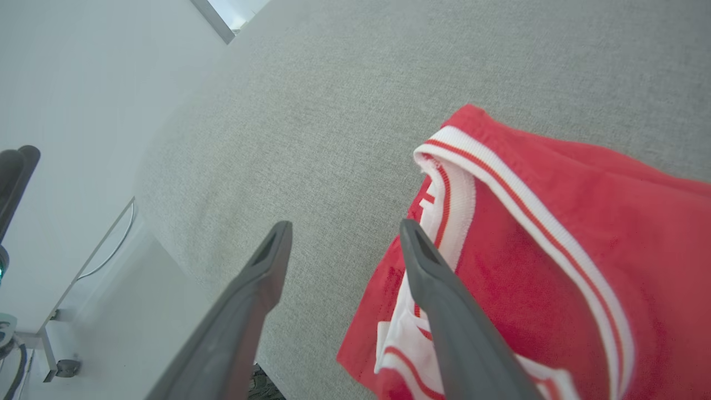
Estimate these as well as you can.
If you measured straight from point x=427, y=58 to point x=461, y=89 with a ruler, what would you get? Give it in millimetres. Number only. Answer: 55
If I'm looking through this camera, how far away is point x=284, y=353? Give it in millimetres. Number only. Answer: 181
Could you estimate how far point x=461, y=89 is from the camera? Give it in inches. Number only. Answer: 8.0
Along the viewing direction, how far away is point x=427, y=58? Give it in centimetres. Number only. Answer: 23.4
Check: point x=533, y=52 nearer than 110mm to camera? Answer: No.
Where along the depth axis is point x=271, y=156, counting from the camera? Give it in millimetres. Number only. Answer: 271
